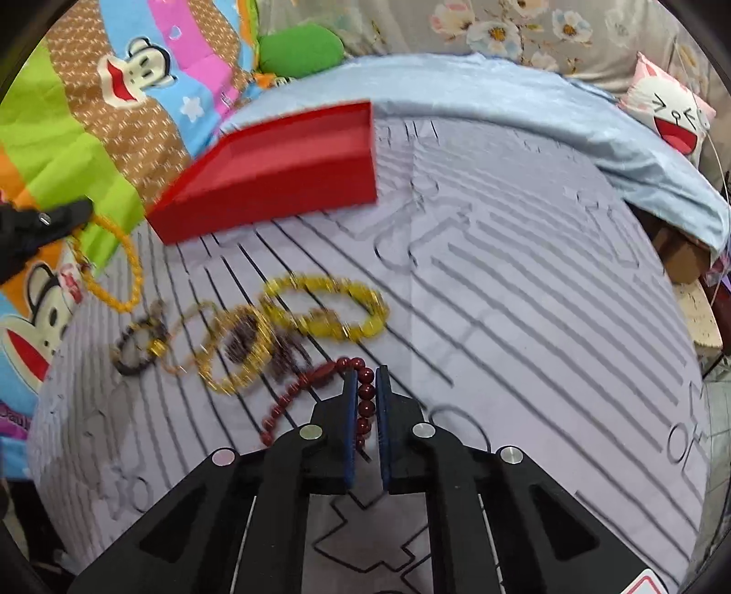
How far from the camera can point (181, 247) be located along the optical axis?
0.248 meters

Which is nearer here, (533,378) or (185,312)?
(533,378)

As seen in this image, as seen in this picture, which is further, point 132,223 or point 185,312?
point 132,223

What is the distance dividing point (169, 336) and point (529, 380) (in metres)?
0.246

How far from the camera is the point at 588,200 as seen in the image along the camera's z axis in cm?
20.9

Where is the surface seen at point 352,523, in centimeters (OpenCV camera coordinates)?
(-0.7, 9.7, 10.0)

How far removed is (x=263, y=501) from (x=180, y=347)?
0.168 meters

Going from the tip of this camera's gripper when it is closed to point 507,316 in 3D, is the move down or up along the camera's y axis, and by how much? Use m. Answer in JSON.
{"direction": "up", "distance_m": 0.031}

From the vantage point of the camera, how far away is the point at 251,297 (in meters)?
0.191

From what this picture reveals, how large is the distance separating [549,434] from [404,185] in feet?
0.759

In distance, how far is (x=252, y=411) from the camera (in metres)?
0.141

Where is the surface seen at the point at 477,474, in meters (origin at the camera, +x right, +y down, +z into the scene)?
(0.031, 0.046, 0.065)

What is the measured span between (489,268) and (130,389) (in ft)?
0.921

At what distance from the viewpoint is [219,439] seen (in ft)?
0.431

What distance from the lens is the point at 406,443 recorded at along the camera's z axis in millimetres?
77

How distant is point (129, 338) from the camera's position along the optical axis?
0.188 m

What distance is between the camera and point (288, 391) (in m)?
0.144

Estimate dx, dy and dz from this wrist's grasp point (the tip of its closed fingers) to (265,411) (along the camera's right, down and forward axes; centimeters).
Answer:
(-5.6, 2.0, 1.1)

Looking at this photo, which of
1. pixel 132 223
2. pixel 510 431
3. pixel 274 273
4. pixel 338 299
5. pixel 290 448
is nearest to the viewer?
pixel 290 448

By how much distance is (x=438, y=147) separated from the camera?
0.296m

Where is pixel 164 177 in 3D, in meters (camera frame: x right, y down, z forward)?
(-0.354, -0.228, 0.362)

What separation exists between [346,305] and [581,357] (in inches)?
5.80

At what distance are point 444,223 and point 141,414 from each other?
0.269 m

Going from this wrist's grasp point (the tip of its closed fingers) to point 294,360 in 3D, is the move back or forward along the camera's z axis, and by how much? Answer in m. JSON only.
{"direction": "forward", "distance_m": 0.027}

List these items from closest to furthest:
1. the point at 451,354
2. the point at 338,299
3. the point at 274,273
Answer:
the point at 451,354 → the point at 338,299 → the point at 274,273

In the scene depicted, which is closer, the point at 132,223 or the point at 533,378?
the point at 533,378

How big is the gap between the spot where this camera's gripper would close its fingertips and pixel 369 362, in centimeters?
2.2
